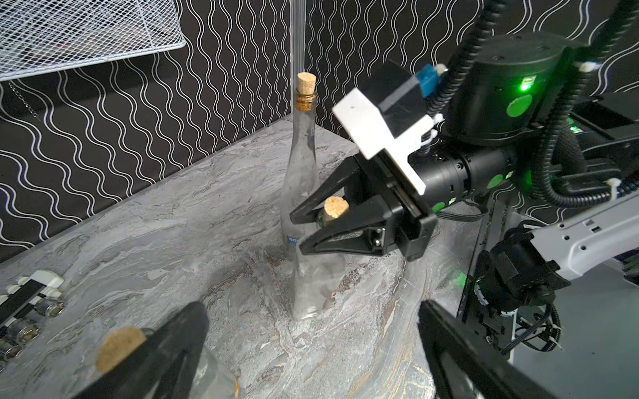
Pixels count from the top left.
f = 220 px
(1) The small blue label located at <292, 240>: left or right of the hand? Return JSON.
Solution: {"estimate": "left"}
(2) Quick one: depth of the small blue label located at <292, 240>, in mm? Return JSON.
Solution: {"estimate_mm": 410}
